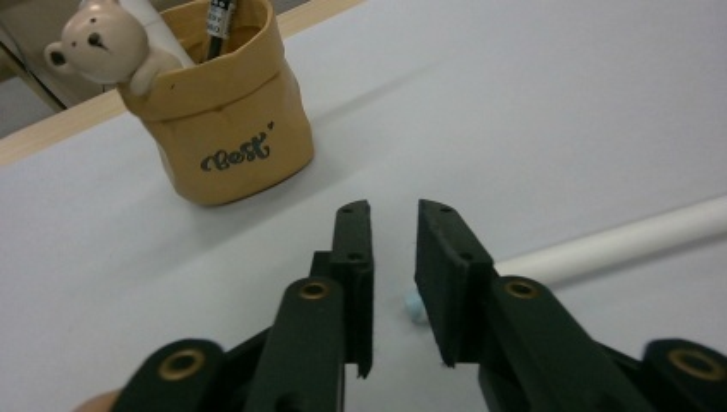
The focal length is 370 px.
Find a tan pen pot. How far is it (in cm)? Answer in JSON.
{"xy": [220, 114], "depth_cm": 15.7}
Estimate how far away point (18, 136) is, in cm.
33.2
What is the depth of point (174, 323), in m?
0.16
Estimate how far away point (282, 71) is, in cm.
16.7
